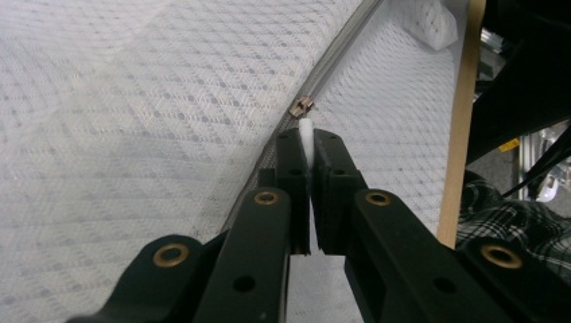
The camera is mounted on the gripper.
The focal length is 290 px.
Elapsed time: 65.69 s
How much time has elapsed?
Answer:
65.69 seconds
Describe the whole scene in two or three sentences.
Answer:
A black gripper with two jaws reaches over white mesh fabric that has a grey zipper running across it. The tips of the jaws are close to the zipper's small metal slider. On the right are a light brown edge, some dark plaid cloth and a cluttered background.
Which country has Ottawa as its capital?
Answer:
Canada
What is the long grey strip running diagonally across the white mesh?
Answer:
A zipper
Tell me whether the surface at <341, 290> is closer to the camera than the surface at <283, 217>.
Answer:
no
Compute the depth of the surface at <170, 256> in camera coordinates. Answer in a sentence.
Answer:
In this image, the depth of the surface at <170, 256> is roughly 6.3 cm.
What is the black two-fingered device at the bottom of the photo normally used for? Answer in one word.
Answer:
Gripping
Estimate how far the surface at <489, 53> lies from the metal zipper slider @ <300, 106> in the physical scene. Answer in a sentence.
Answer:
Measured in 3D, the distance from the metal zipper slider @ <300, 106> to the surface at <489, 53> is 158.9 cm.
quick q: the metal zipper slider @ <300, 106> farther from cam than the surface at <136, 226>?
Answer:
yes
